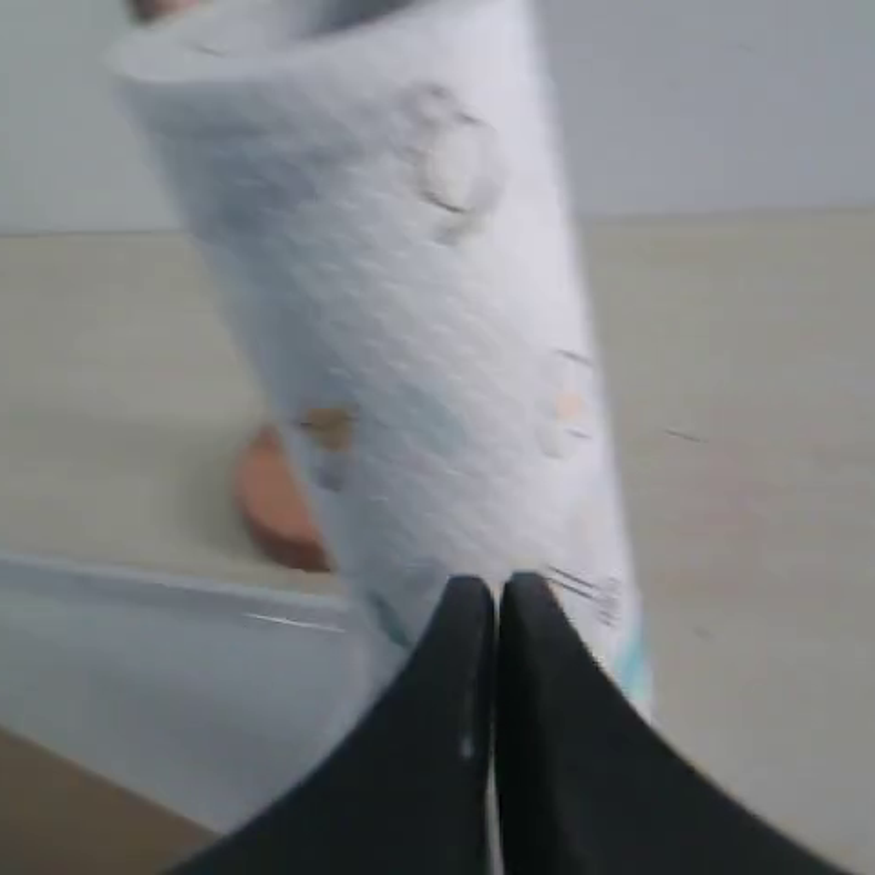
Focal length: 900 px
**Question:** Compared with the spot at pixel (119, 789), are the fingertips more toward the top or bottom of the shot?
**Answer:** Top

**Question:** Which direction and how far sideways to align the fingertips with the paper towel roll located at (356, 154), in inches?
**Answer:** Left: 0.9 inches

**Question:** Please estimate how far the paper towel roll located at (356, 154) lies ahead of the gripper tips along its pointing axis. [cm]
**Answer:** 5.6 centimetres

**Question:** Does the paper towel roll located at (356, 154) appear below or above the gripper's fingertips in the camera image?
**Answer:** Above

